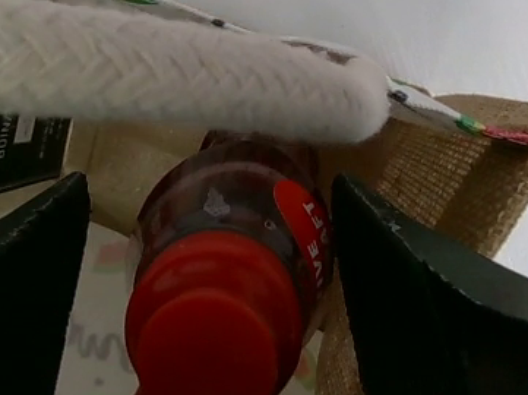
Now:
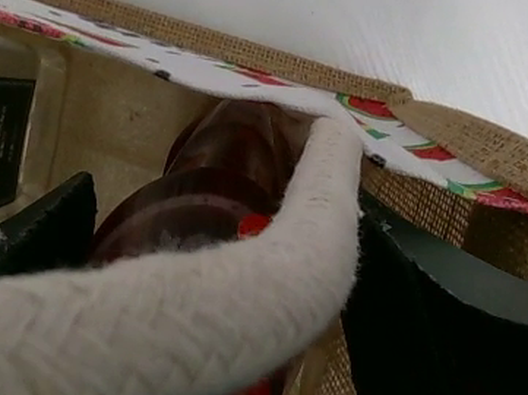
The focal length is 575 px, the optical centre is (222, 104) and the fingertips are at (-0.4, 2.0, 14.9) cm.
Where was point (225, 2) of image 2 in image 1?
[263, 9]
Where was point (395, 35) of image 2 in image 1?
[422, 46]
